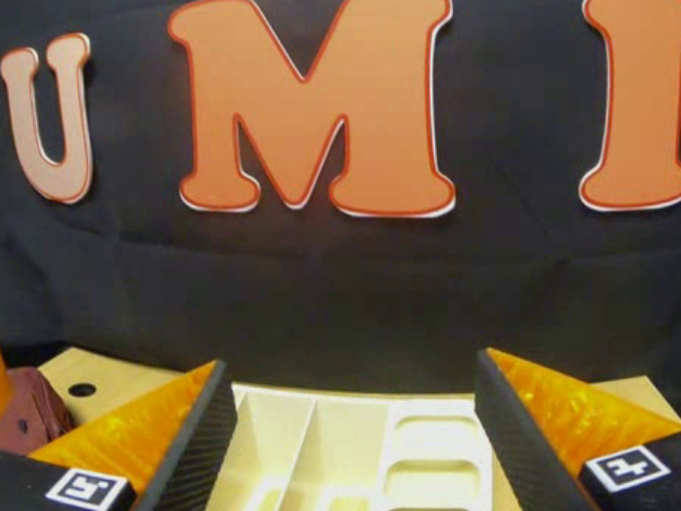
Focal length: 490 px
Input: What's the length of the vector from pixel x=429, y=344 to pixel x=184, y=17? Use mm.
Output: Somewhere around 647 mm.
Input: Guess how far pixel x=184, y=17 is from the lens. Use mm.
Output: Its depth is about 544 mm.
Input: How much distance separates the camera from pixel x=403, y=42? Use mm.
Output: The depth is 503 mm.
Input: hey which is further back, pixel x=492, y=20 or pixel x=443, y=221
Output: Pixel x=443, y=221 is deeper.
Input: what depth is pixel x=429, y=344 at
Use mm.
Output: Its depth is about 720 mm.
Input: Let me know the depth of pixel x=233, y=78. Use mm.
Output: Close to 560 mm.
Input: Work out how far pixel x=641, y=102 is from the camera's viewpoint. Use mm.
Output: Approximately 478 mm.
